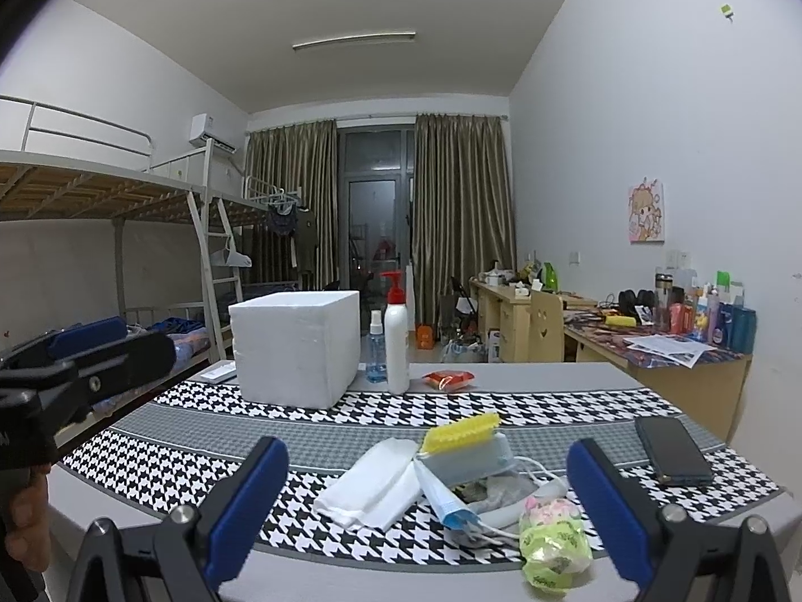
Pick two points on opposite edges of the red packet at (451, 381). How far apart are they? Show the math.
Actual size ≈ 8.5 cm
Endpoints: (422, 380), (469, 382)
Size in the image = √((469 - 422)² + (382 - 380)²) = 47 px
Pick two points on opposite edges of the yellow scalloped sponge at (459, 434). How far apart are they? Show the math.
Actual size ≈ 7.0 cm
Endpoints: (421, 446), (499, 423)
Size in the image = √((499 - 421)² + (446 - 423)²) = 81 px
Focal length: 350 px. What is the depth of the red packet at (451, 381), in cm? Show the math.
Distance from the camera = focal length · actual size / size in the image = 350 · 8.5 / 47 = 63.3 cm
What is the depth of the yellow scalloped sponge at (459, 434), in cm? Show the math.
Distance from the camera = focal length · actual size / size in the image = 350 · 7.0 / 81 = 30.2 cm
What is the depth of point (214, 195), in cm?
186.0
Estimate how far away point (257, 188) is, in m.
3.676
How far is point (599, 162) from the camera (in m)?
1.748
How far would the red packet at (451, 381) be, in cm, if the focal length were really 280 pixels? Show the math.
Distance from the camera = focal length · actual size / size in the image = 280 · 8.5 / 47 = 50.6 cm
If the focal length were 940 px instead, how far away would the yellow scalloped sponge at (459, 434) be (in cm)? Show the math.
Distance from the camera = focal length · actual size / size in the image = 940 · 7.0 / 81 = 81.2 cm
